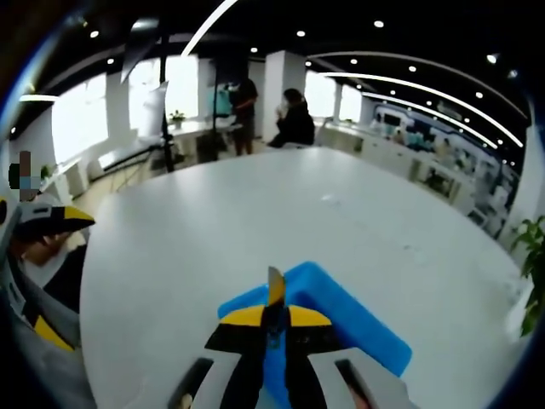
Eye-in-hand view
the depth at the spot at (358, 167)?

73.5 cm

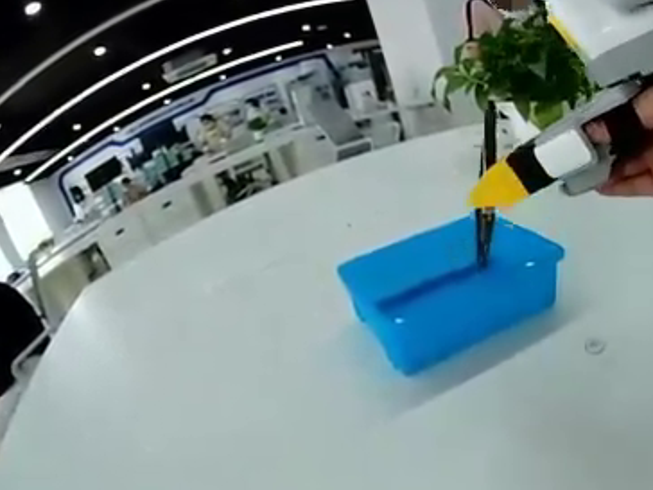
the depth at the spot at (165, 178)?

492.4 cm

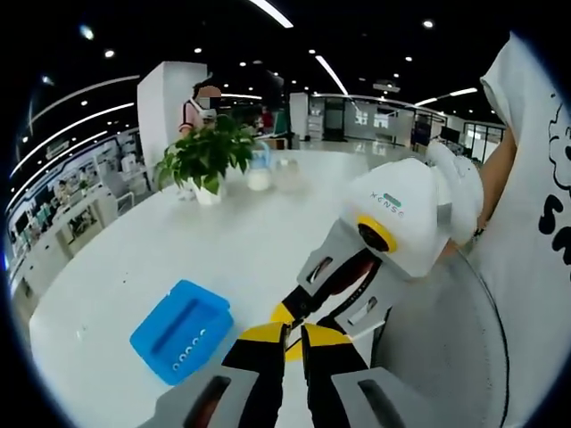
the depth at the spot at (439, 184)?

7.1 cm

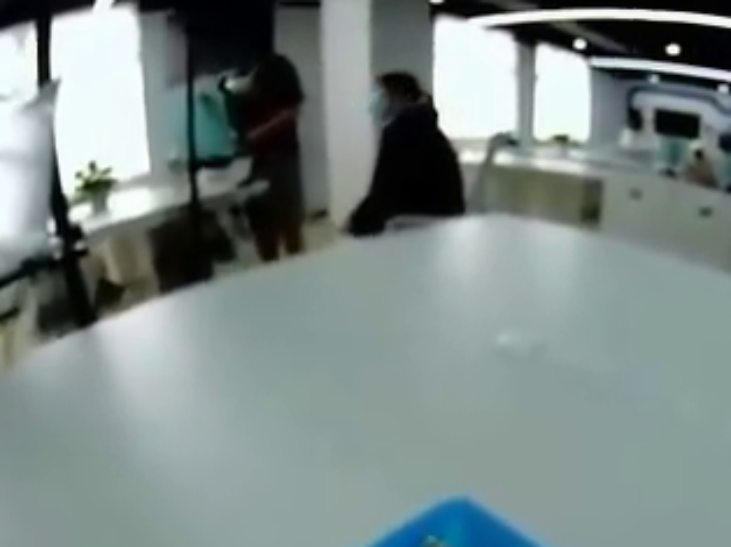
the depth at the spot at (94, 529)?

24.9 cm

